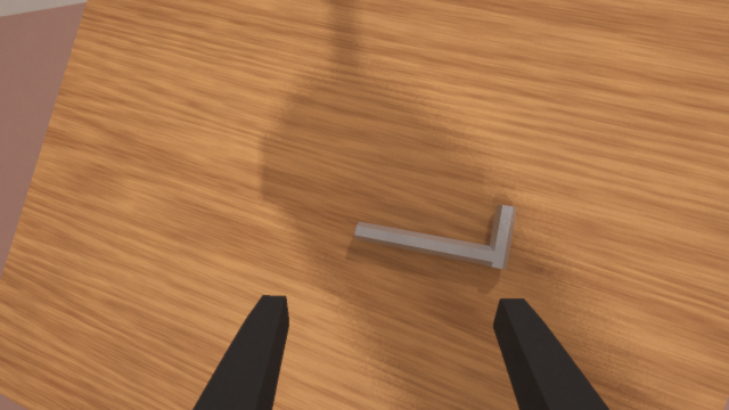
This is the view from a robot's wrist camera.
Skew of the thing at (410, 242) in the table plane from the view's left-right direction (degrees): 11
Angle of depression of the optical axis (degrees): 76
